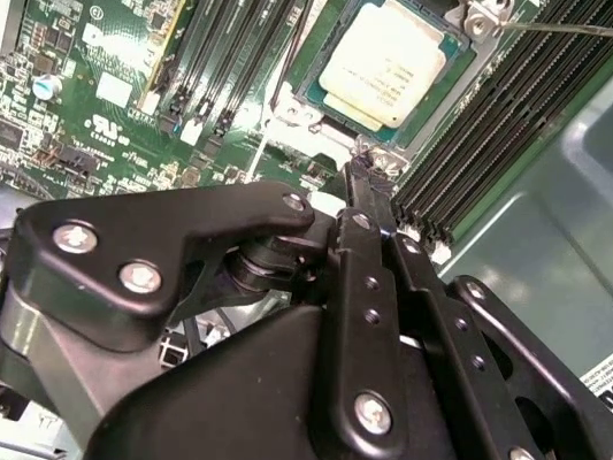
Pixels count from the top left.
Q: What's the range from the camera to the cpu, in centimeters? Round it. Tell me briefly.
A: About 18 centimeters.
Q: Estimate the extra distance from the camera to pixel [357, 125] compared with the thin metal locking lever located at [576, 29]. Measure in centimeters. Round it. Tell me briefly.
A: by 6 centimeters
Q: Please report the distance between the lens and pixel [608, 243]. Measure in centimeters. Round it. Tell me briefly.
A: Roughly 16 centimeters.
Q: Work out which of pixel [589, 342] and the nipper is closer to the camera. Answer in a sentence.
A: I can't find the nipper in this picture.
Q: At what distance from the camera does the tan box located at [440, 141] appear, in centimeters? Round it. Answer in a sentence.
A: I can't spot any tan box.
